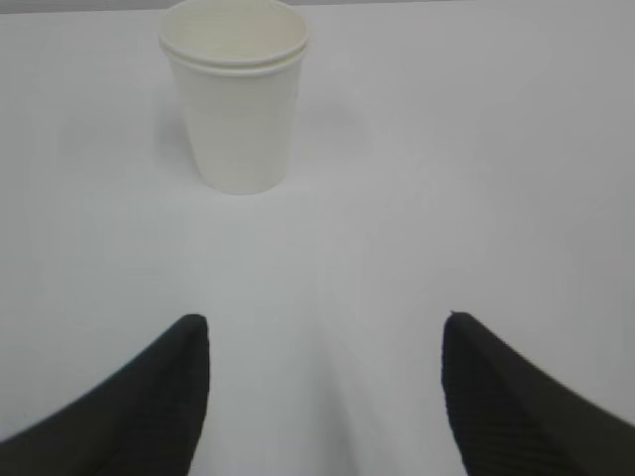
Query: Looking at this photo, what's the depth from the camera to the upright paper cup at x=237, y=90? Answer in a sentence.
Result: The scene depth at the upright paper cup at x=237, y=90 is 22.4 centimetres.
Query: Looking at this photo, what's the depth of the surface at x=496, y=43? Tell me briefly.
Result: The scene depth at the surface at x=496, y=43 is 44.0 centimetres.
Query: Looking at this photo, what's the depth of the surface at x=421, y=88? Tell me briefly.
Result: The scene depth at the surface at x=421, y=88 is 37.4 centimetres.
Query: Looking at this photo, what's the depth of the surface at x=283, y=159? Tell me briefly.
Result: The scene depth at the surface at x=283, y=159 is 27.5 centimetres.
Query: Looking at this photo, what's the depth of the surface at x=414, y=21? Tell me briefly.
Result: The scene depth at the surface at x=414, y=21 is 46.1 centimetres.
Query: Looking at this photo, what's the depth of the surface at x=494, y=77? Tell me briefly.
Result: The scene depth at the surface at x=494, y=77 is 39.3 centimetres.
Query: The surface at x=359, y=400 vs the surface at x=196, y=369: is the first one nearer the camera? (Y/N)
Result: N
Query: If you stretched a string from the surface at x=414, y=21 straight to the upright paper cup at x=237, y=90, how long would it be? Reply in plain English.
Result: Straight-line distance, the surface at x=414, y=21 to the upright paper cup at x=237, y=90: 29.9 centimetres.
